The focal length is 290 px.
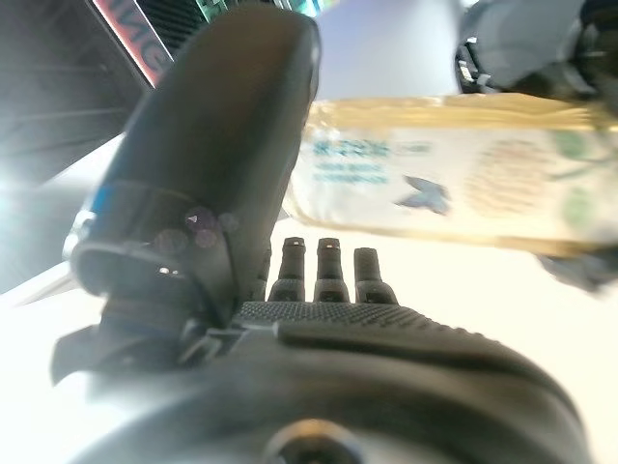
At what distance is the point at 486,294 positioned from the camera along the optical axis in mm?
280

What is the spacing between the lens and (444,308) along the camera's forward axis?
0.974 ft

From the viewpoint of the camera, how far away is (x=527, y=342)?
289 millimetres

